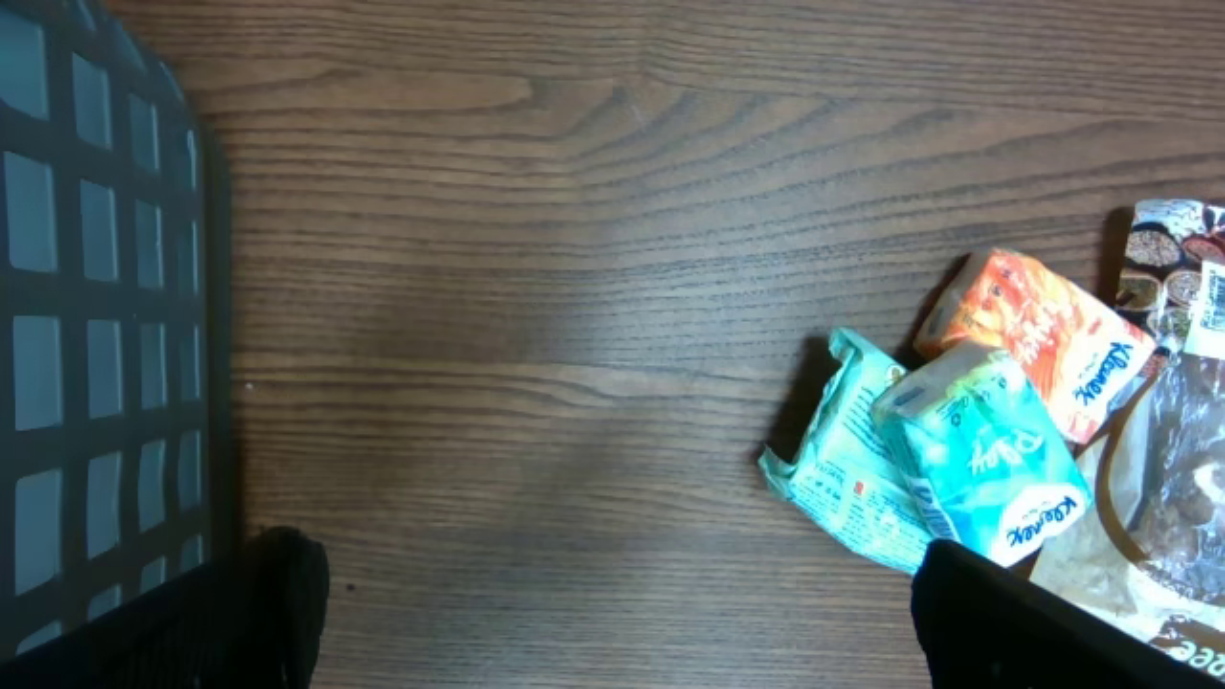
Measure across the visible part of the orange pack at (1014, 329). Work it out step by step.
Physical size ≈ 7.9 cm
Edges: (947, 288), (1116, 393)
Size in pixels = sqrt((1116 - 947)^2 + (393 - 288)^2) = 199 px
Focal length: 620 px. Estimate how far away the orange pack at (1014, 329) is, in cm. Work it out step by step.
Depth = focal length * physical size / size in pixels = 620 * 7.9 / 199 = 24.6 cm
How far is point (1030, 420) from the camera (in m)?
0.22
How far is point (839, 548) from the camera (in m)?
0.27
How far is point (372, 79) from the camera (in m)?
0.26
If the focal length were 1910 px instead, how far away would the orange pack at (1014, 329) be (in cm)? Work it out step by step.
Depth = focal length * physical size / size in pixels = 1910 * 7.9 / 199 = 75.8 cm
